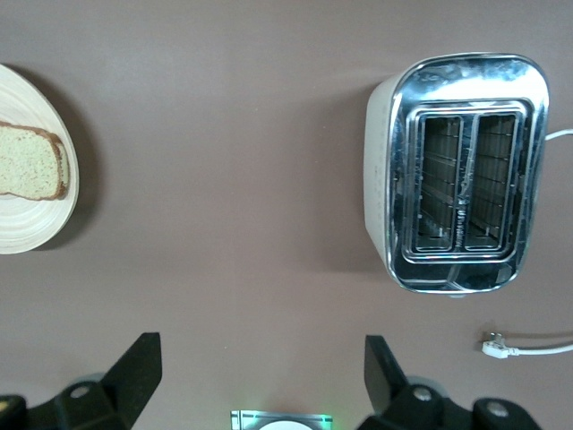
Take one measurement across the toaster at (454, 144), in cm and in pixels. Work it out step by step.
Actual size ≈ 24.6 cm
Opposite edges: (445, 293), (461, 54)
Size in the image = √((461 − 445)² + (293 − 54)²) = 240 px
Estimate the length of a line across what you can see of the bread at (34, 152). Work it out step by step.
Actual size ≈ 11.0 cm
Opposite edges: (34, 127), (34, 200)
Size in the image = 200 − 127 = 73 px
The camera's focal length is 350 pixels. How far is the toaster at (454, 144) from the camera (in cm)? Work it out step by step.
Distance from the camera = focal length × actual size ÷ size in the image = 350 × 24.6 ÷ 240 = 35.9 cm
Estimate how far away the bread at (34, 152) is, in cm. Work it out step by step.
Distance from the camera = focal length × actual size ÷ size in the image = 350 × 11.0 ÷ 73 = 52.7 cm
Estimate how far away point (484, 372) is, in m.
0.618
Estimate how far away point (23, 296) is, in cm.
62.8
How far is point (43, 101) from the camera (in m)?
0.497
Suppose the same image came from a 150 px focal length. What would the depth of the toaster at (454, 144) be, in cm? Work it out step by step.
Distance from the camera = focal length × actual size ÷ size in the image = 150 × 24.6 ÷ 240 = 15.4 cm
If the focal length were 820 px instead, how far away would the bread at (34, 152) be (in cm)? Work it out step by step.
Distance from the camera = focal length × actual size ÷ size in the image = 820 × 11.0 ÷ 73 = 123.6 cm
